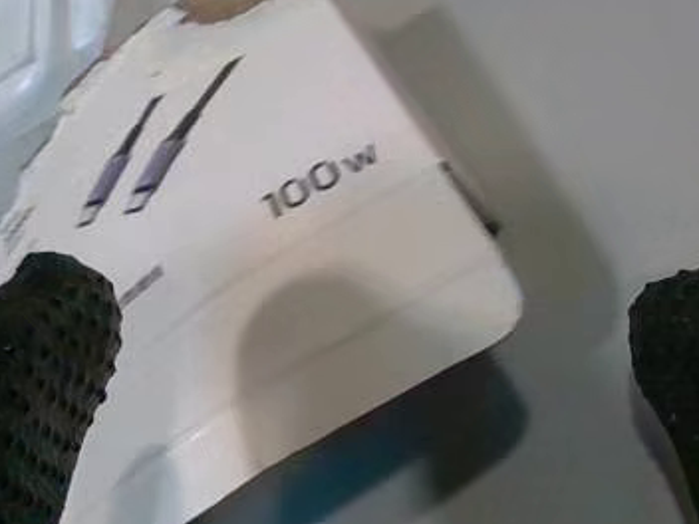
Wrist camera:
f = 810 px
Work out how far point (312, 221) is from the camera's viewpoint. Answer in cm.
12 centimetres

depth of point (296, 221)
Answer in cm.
13 centimetres

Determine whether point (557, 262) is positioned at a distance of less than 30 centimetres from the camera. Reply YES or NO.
YES

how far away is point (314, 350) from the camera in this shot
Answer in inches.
4 inches

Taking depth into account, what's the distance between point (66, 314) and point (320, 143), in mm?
60 millimetres

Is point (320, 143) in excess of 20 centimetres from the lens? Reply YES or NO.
NO

